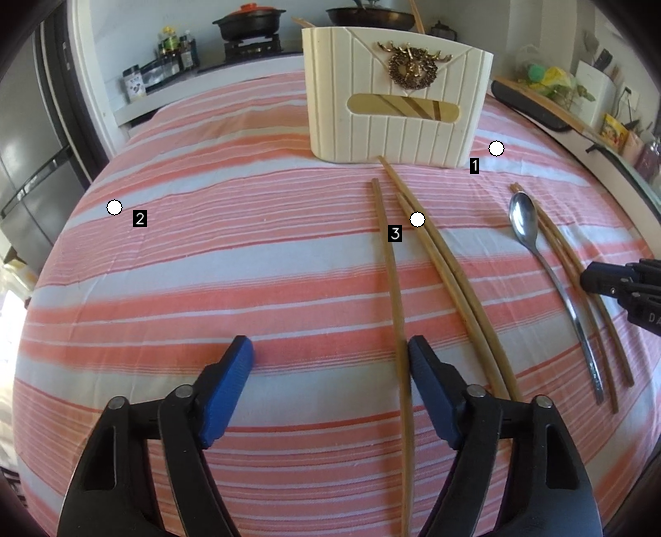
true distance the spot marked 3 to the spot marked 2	30.1 centimetres
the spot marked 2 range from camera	20.0 centimetres
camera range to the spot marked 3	16.5 centimetres
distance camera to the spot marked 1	24.9 centimetres
